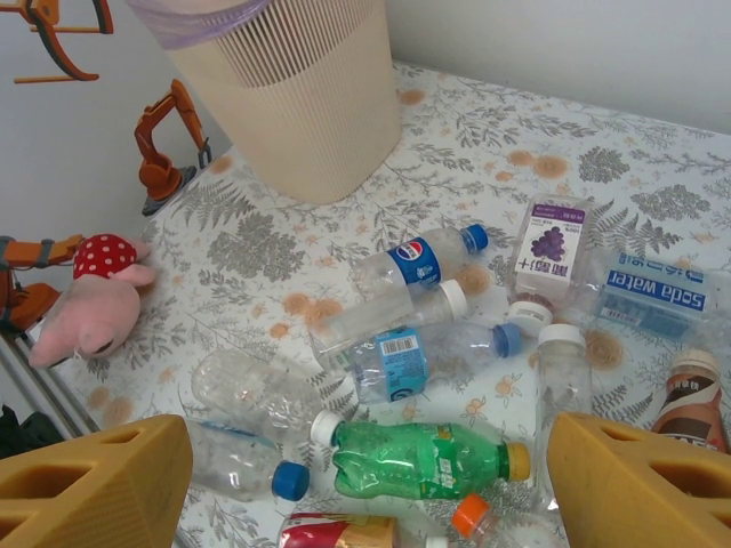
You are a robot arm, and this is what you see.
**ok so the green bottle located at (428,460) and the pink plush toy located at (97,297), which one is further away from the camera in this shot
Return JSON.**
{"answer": "pink plush toy"}

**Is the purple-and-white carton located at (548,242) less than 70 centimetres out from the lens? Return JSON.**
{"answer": true}

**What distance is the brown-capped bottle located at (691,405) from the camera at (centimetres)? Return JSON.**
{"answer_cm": 35}

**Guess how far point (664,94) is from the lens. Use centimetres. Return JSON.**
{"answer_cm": 59}

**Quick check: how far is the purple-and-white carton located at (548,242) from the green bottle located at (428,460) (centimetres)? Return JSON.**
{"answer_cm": 25}

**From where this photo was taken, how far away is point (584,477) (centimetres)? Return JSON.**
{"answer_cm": 8}

